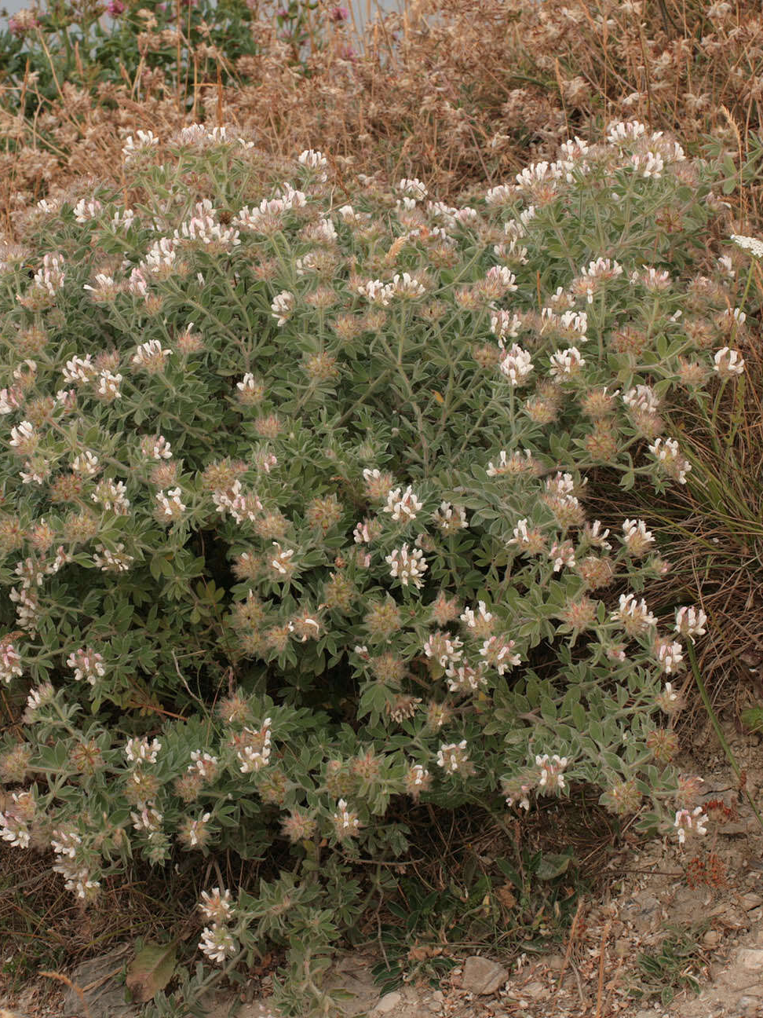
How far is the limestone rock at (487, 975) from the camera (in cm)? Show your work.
Edge pixels: (462, 976), (508, 976)
Physical size ≈ 10.4 cm
Size in pixels = 508 − 462 = 46 px
Focal length ≈ 1170 px
Depth = focal length × physical size ÷ size in pixels = 1170 × 10.4 ÷ 46 = 264.5 cm
